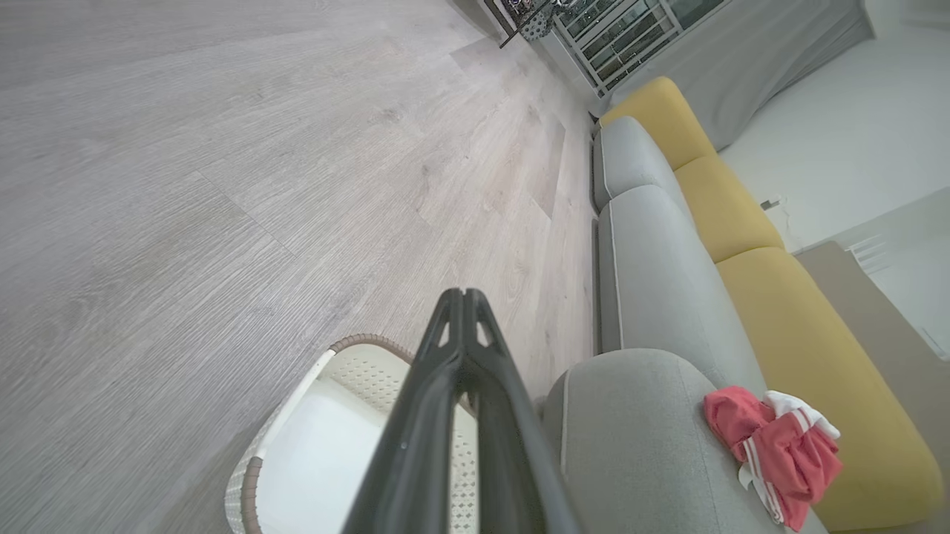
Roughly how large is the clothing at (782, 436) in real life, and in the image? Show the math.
True size ≈ 14.6 cm
Opposite edges: (738, 475), (814, 409)
Size in pixels = √((814 − 738)² + (475 − 409)²) = 101 px
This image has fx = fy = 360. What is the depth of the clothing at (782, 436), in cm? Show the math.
Distance from the camera = focal length × true size ÷ size in pixels = 360 × 14.6 ÷ 101 = 52.0 cm
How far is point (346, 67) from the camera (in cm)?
92.7
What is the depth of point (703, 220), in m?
2.217
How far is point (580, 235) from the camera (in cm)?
166.6
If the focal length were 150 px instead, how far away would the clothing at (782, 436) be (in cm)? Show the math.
Distance from the camera = focal length × true size ÷ size in pixels = 150 × 14.6 ÷ 101 = 21.7 cm
